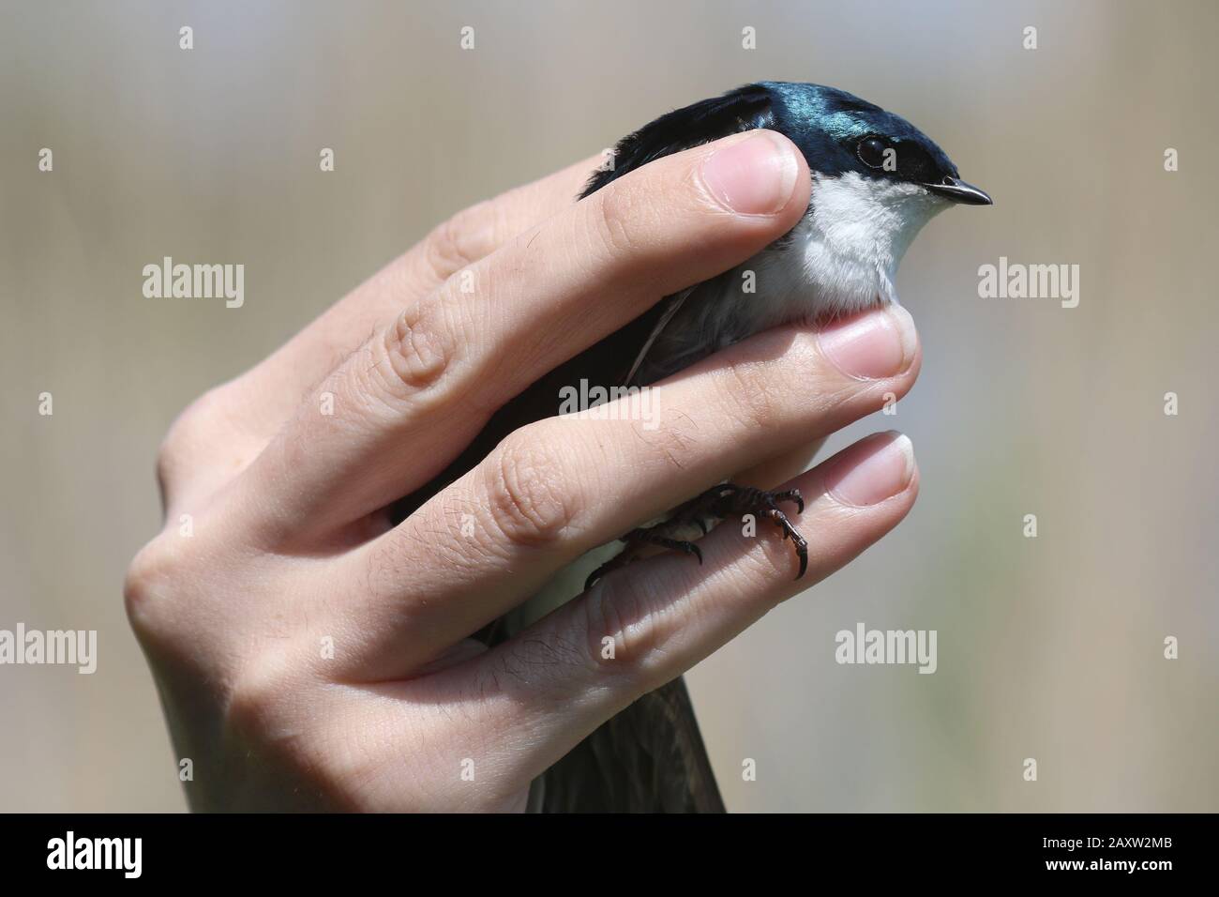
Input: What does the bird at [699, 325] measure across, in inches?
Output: 1.4 inches.
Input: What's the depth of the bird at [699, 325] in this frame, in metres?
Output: 0.183 metres.
